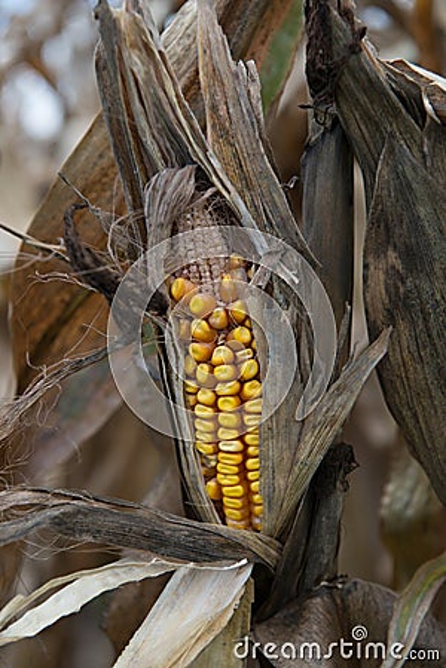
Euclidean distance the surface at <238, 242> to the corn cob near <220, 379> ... 7.2 centimetres
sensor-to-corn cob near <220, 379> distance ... 64.4 centimetres
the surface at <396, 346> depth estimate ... 70.0 centimetres
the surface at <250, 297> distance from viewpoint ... 64.5 centimetres
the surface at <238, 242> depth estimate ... 65.1 centimetres
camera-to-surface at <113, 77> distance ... 66.3 centimetres
